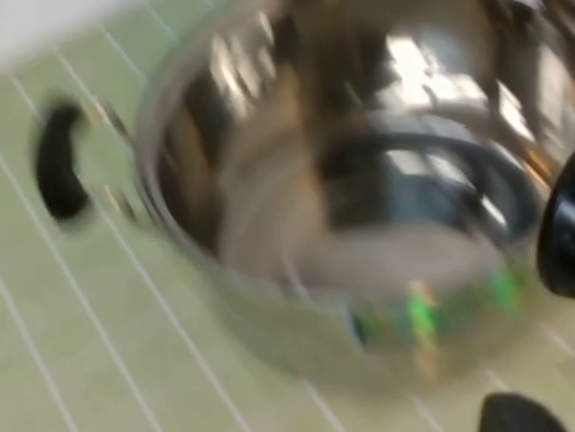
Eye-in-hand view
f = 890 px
- Is point (397, 208) located more distant from the camera compared to point (15, 87)?
(A) No (B) Yes
- A
- Estimate the camera's range to point (115, 300).
(A) 117 centimetres (B) 25 centimetres (C) 54 centimetres
- C
- What is the distance between the camera and point (0, 356)?
(A) 53 centimetres (B) 25 centimetres
- A
- How far does the camera sit from point (83, 391)?
(A) 28 centimetres (B) 172 centimetres (C) 93 centimetres (D) 51 centimetres
- D
- Distance from camera to point (354, 145): does it exceed 26 centimetres?
(A) No (B) Yes
- B
- Depth of point (468, 416) from the viewer?
(A) 96 centimetres (B) 47 centimetres
- B
